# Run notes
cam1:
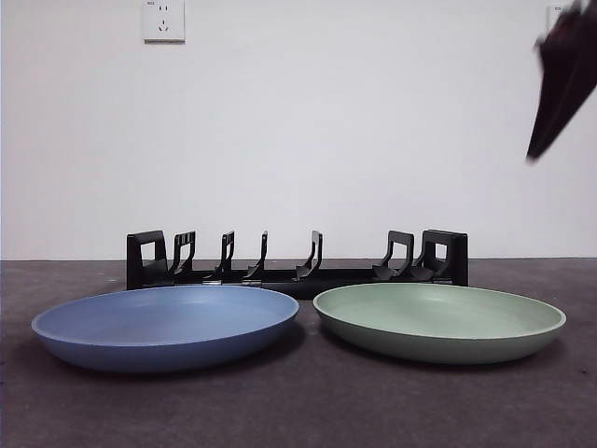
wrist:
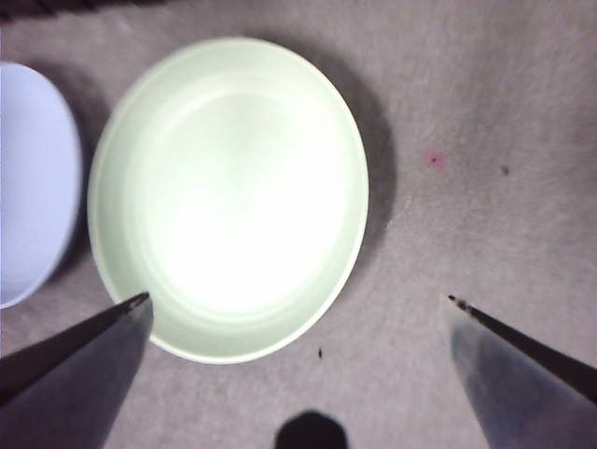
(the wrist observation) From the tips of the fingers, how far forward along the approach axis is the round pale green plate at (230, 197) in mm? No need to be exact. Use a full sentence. For the fingertips to be even with the round pale green plate at (230, 197), the arm must advance 168mm.
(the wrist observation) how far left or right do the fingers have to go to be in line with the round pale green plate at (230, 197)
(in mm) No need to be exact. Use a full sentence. The side-to-side move that centers the gripper on the round pale green plate at (230, 197) is 52mm left.
